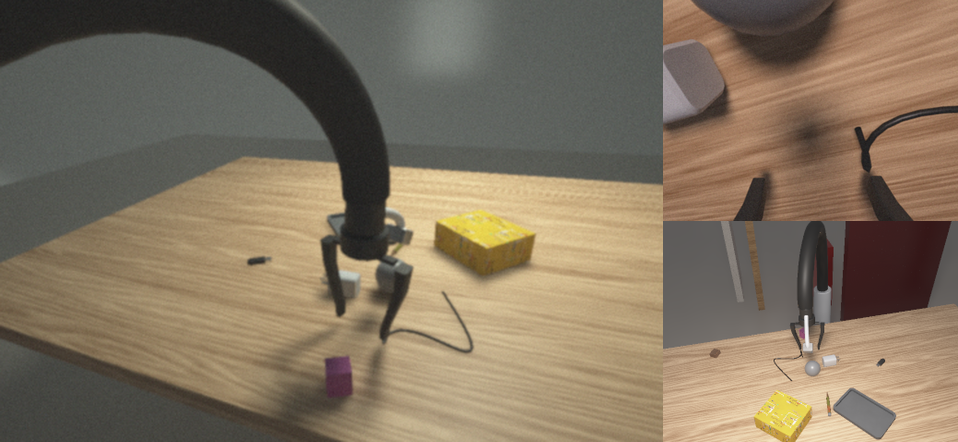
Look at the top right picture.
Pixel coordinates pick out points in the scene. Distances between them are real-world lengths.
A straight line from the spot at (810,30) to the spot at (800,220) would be 6 in long.
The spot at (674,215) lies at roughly 6 in from the camera.
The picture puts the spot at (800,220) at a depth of 6 in.
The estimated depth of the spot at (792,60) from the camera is 4 in.
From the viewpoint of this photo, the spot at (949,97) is 4 in away.
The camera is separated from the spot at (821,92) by 4 in.
